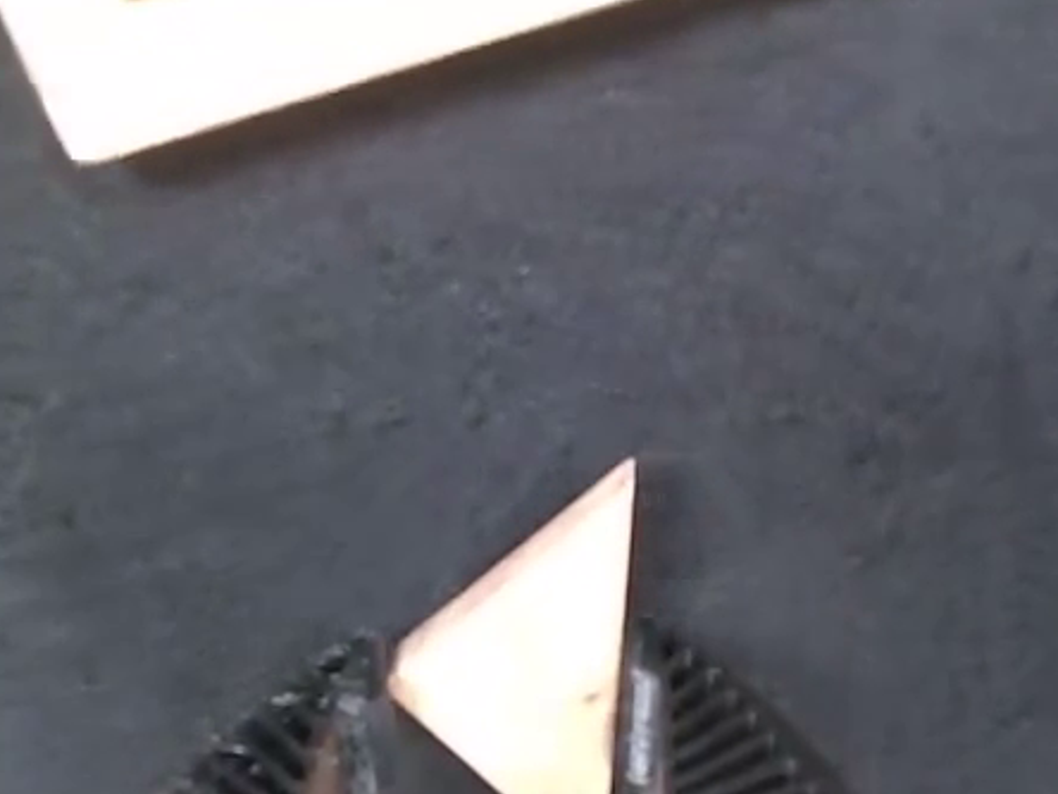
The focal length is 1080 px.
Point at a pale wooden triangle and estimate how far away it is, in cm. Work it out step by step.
Pixel: (537, 673)
Edges: (397, 648), (620, 668)
Apparent size = √((620 - 397)² + (668 - 648)²) = 224 px
Real size ≈ 2.5 cm
Depth = focal length × real size / apparent size = 1080 × 2.5 / 224 = 12.1 cm
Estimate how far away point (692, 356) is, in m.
0.109
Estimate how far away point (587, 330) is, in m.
0.108
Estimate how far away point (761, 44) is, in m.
0.096
